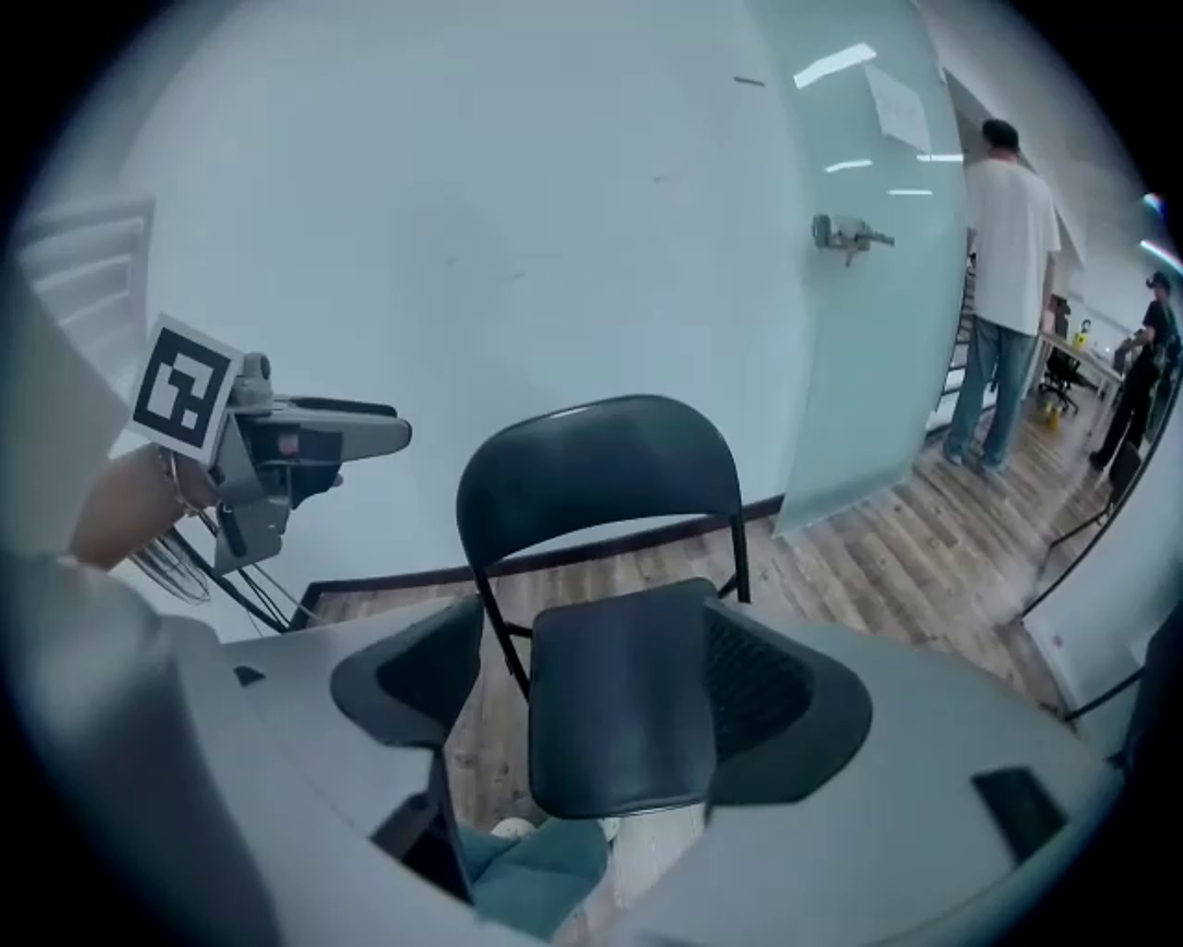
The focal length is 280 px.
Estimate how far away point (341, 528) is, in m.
0.882
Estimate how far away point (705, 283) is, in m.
0.568
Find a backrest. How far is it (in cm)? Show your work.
Pixel: (634, 455)
Edges: (578, 407), (601, 521)
Apparent size = √((601 - 578)² + (521 - 407)²) = 116 px
Real size ≈ 17.0 cm
Distance = focal length · real size / apparent size = 280 · 17.0 / 116 = 41.0 cm
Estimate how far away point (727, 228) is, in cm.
48.9
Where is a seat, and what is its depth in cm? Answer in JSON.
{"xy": [679, 468], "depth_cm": 39.9}
